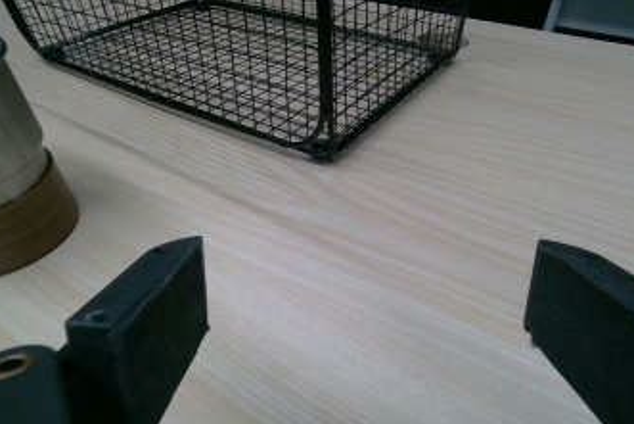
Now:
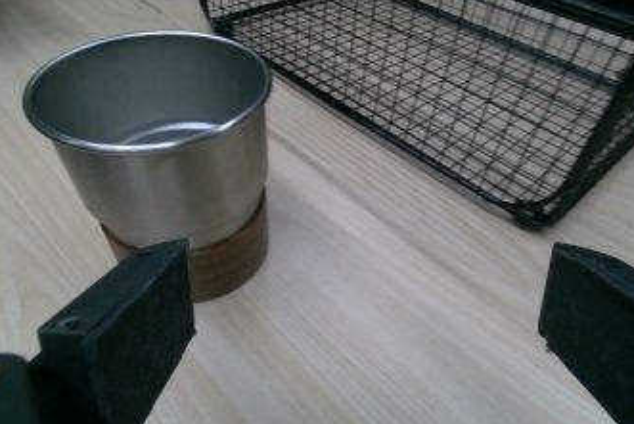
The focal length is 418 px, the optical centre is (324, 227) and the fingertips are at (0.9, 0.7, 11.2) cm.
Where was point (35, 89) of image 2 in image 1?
out of view
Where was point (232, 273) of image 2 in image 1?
[27, 240]
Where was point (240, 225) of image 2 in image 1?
[23, 188]
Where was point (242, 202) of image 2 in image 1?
[12, 160]
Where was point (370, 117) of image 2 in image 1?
[184, 102]
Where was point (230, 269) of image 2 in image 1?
[22, 236]
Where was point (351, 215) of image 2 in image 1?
[161, 181]
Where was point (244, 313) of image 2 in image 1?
[47, 275]
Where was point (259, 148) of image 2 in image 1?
[12, 108]
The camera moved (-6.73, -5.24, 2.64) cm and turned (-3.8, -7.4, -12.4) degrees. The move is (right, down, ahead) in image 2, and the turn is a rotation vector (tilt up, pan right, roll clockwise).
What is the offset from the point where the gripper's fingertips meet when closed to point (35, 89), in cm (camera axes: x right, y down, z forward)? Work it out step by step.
In image 1: out of view, so can't triangulate
Depth by eye: about 13.5 cm
Right of the camera: about -9.5 cm
Down from the camera: about -4.5 cm
Offset = (right, down, depth) - fingertips = (-9.5, -4.5, 13.5) - (0.9, 0.7, 11.2) = (-10.4, -5.2, 2.3) cm
Between the fingers? no
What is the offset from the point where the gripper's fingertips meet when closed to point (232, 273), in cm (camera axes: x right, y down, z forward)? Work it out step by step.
In image 1: (27, 240)
Lens distortion: small
Without the rotation = (27, 240) rotated by (3.8, 7.4, 12.4) degrees = (107, 159)
Parallax in x = 107 - 232 = -125 px
Pixels from centre = 107 - 324 = -217 px
Depth = (focal length * move right - pixels from centre * move ahead) / parallax = (418 * (-6.73) - (-217) * 2.64) / (-125) = (-2813.14 - (-572.88)) / (-125) = -2240.26 / (-125) = 17.9 cm
Right of the camera = (x - centre x) * depth / focal length = (232 - 324) * 17.9 / 418 = -3.9 cm
Down from the camera = (y - centre y) * depth / focal length = (273 - 227) * 17.9 / 418 = 2.0 cm
Offset = (right, down, depth) - fingertips = (-3.9, 2.0, 17.9) - (0.9, 0.7, 11.2) = (-4.8, 1.3, 6.7) cm
Between the fingers? no
